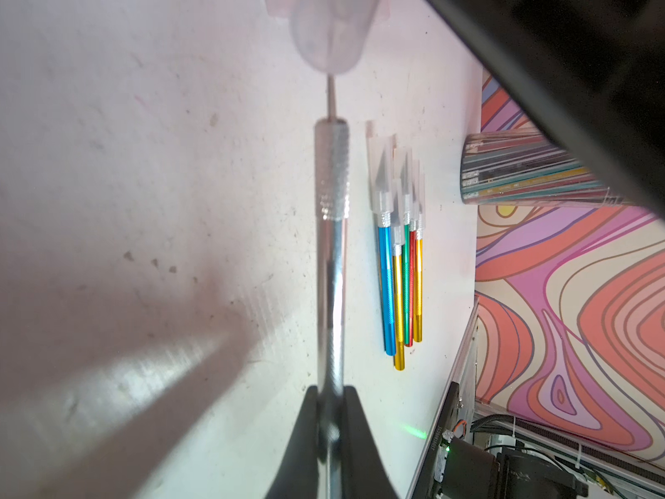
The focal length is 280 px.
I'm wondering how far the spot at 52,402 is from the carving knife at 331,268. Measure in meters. ~0.067 m.
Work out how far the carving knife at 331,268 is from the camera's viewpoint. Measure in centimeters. ~7.3 cm.
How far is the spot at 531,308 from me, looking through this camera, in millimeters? ~530 mm.
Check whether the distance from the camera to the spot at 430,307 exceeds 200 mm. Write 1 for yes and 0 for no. 1
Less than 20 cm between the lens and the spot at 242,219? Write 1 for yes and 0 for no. 1
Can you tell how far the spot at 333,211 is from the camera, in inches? ~2.7 in.
